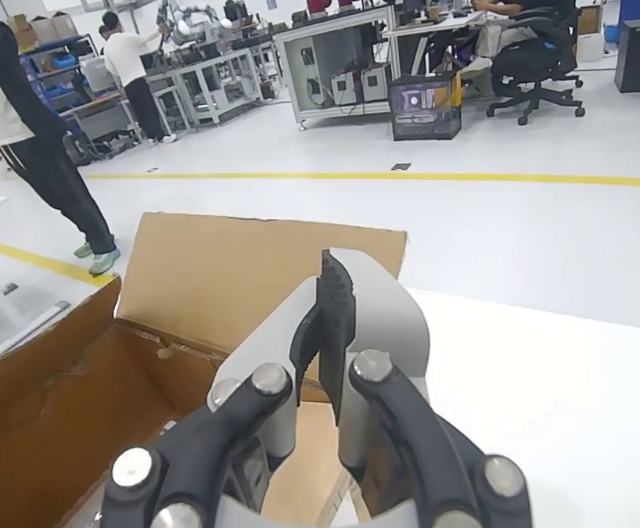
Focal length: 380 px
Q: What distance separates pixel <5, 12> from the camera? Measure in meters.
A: It's 4.302 meters away.
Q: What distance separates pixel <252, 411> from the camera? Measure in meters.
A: It's 0.075 meters away.
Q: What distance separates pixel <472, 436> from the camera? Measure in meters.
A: It's 0.365 meters away.
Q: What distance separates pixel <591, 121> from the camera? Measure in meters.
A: It's 2.522 meters away.
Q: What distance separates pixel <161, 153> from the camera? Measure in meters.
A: It's 4.557 meters away.
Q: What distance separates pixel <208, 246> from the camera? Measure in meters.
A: It's 0.334 meters away.
